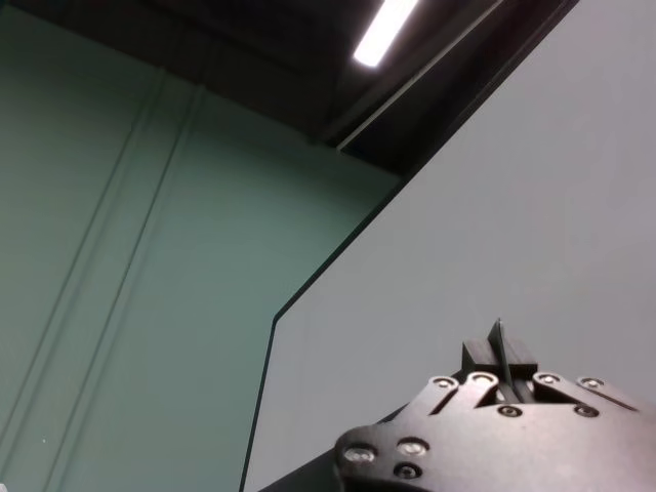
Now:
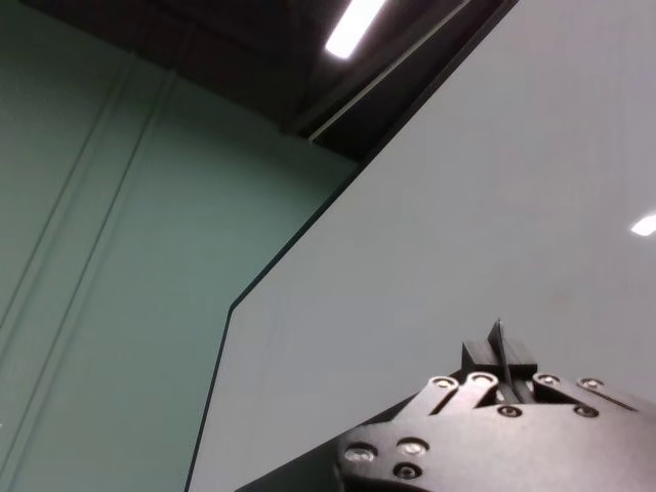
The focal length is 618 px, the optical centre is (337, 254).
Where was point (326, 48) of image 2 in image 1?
[353, 58]
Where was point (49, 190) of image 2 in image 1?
[86, 205]
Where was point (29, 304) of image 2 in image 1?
[69, 319]
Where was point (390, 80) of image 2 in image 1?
[417, 87]
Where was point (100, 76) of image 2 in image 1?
[132, 92]
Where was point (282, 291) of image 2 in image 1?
[330, 298]
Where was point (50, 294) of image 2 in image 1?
[90, 309]
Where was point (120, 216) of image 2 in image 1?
[155, 230]
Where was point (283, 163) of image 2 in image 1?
[312, 173]
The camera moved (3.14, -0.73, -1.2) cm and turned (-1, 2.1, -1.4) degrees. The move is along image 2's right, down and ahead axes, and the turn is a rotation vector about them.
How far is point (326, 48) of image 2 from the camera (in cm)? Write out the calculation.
Match in image 1: (353, 58)
Lens distortion: small
With the camera's turn undone = (353, 58) rotated by (1, -2.1, 1.4) degrees = (335, 46)
Shift in x = 335 − 326 = 9 px, too small to triangulate
Depth by eye ≈ 191.9 cm
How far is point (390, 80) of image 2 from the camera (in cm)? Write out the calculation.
Match in image 1: (417, 87)
Lens distortion: small
With the camera's turn undone = (417, 87) rotated by (1, -2.1, 1.4) degrees = (399, 78)
Shift in x = 399 − 390 = 9 px, too small to triangulate
Depth by eye ≈ 230.1 cm
